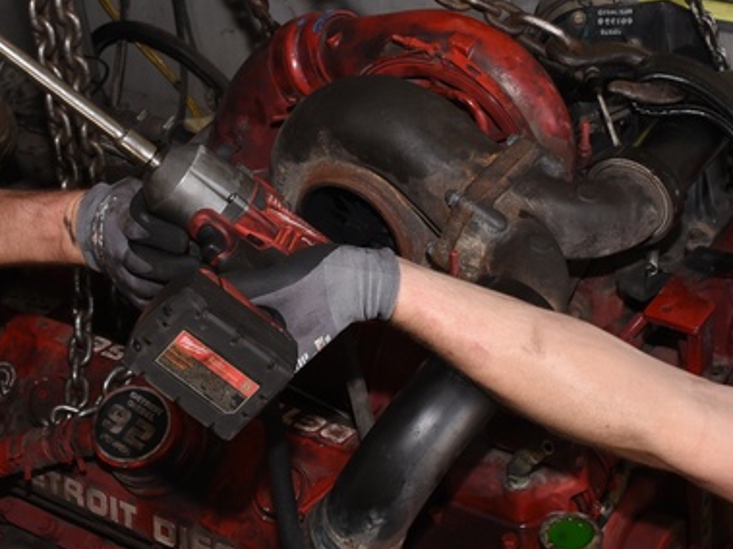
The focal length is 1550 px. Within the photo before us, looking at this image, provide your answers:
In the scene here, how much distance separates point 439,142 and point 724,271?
59 centimetres

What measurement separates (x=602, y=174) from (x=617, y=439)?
0.46m

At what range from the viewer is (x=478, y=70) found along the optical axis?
2319 mm

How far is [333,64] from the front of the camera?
246 centimetres

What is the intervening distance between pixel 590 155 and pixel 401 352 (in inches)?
17.5

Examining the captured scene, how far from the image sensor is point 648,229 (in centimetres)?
225

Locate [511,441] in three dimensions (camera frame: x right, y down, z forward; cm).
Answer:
(21, 25, 228)

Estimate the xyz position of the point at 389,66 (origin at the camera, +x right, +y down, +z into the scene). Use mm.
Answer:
(36, -319, 2358)

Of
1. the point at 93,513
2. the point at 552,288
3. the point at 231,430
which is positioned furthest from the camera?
the point at 93,513

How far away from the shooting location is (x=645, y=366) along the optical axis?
1994 millimetres

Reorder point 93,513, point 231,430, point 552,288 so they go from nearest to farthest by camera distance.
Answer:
point 231,430 < point 552,288 < point 93,513

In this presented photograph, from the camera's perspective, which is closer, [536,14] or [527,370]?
[527,370]

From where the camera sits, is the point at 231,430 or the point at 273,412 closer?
the point at 231,430

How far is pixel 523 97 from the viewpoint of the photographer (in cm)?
232

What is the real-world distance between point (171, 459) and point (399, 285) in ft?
2.17

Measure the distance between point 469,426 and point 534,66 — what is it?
0.67 m

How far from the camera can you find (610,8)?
9.08ft

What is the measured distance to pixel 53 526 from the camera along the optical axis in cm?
273

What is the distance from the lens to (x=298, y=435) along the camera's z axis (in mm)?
2411

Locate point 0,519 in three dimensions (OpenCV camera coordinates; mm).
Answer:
(-652, 436, 2795)

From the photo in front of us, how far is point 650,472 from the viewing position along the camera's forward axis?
93.5 inches

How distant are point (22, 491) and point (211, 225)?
1.06 meters

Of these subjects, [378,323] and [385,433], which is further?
[378,323]
